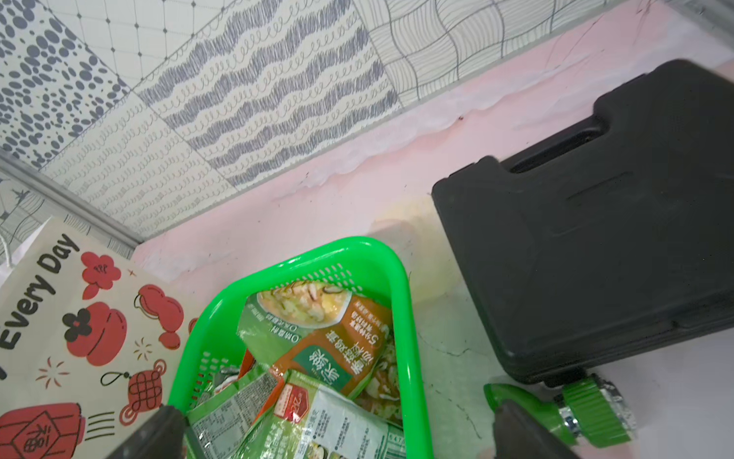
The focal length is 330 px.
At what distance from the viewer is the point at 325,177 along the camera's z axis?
1.911 ft

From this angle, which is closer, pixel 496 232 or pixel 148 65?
pixel 496 232

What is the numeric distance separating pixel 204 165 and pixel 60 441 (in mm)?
552

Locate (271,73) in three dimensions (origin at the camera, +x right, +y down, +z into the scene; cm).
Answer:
(-16.7, -24.9, 55.1)

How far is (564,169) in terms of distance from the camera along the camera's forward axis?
0.299 meters

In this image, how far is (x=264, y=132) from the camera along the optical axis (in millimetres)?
635

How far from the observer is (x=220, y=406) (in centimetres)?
28.0

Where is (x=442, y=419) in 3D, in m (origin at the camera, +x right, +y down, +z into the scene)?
(0.063, 0.154, 0.295)

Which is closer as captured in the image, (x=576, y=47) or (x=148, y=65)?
(x=576, y=47)

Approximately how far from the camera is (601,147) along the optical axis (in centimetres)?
29.4

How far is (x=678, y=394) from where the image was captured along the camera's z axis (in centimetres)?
24.2

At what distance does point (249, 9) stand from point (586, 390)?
574 mm

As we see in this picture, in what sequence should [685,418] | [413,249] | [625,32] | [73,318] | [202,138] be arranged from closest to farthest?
[685,418]
[73,318]
[413,249]
[625,32]
[202,138]

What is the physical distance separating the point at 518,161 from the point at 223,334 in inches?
14.65

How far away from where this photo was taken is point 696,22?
0.402 metres

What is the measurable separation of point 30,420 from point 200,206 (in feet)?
2.014

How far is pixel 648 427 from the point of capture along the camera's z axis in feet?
0.785

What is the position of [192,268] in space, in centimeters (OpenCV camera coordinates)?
(-35.9, 7.3, 63.6)

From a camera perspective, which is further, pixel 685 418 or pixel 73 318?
pixel 73 318

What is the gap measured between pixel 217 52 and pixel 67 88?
30.8cm

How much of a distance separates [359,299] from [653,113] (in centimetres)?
28.3

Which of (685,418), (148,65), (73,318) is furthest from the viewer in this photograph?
(148,65)

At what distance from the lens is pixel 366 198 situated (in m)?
0.500
